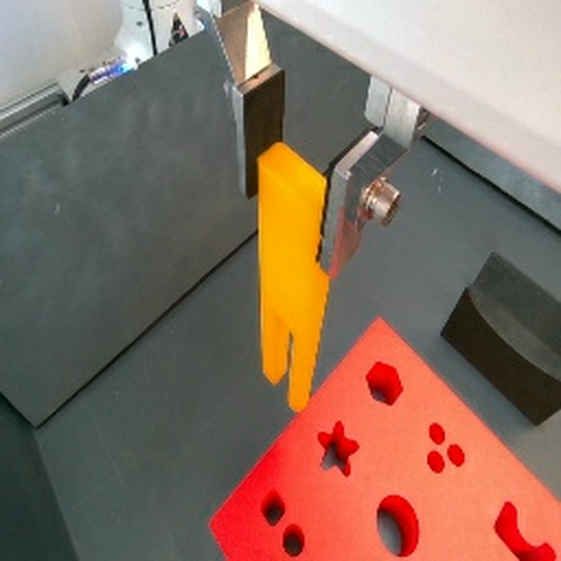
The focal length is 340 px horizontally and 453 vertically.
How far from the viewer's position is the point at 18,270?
0.356 metres

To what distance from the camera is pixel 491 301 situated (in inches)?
17.11

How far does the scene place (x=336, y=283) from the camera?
459 millimetres

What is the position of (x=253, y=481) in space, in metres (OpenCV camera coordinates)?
(-0.019, 0.132, 0.304)

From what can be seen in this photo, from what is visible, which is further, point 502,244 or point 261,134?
point 502,244

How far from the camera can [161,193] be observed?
42.5 cm

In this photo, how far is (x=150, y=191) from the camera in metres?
0.418

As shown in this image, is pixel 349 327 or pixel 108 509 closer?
pixel 108 509

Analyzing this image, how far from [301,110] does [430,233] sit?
235 mm

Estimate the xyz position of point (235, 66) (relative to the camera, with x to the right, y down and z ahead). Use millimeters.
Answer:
(-14, -61, 128)

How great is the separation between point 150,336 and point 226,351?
9.9 cm

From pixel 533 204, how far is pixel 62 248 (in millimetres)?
639

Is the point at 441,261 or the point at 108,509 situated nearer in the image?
the point at 108,509

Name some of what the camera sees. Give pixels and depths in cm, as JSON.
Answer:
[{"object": "red block", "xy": [417, 472], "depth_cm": 30.4}]

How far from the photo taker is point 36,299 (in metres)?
0.366

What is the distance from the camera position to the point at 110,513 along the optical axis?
0.338 m

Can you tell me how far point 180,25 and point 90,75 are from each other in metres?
0.198

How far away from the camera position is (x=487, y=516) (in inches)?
11.29
